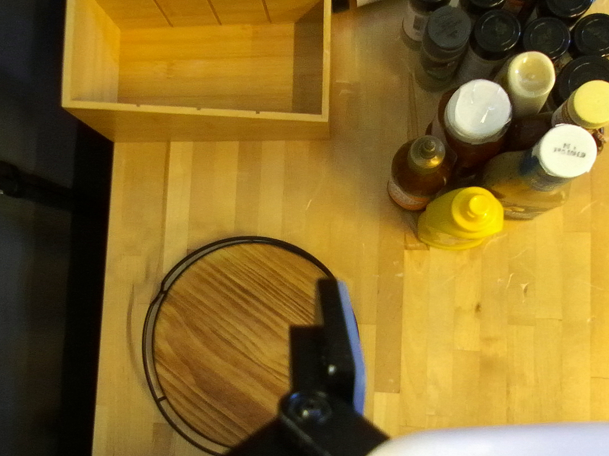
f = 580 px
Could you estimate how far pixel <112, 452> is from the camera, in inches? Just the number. 26.0
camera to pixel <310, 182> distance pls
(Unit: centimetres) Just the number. 68.4
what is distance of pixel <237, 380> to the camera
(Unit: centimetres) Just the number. 63.4
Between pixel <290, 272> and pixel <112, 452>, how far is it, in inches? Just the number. 11.9
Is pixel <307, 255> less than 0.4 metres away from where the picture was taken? no
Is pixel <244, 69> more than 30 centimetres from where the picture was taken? yes
